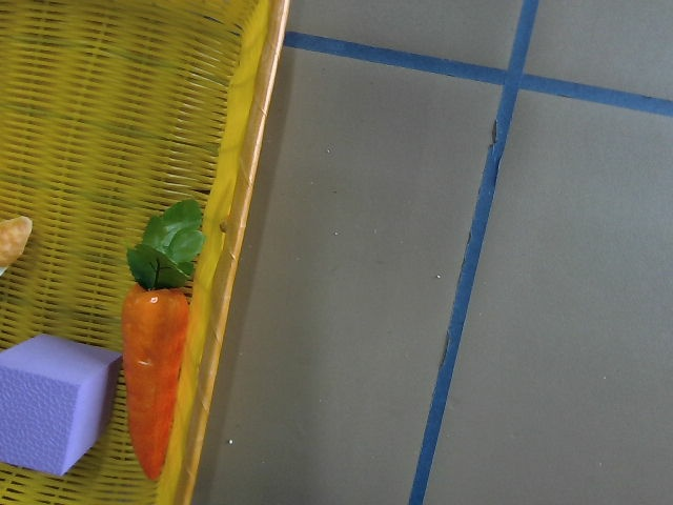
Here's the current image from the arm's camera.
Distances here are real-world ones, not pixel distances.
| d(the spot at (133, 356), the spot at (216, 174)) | 5 inches |
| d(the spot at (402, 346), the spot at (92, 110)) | 11 inches |
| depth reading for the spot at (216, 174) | 13 inches |
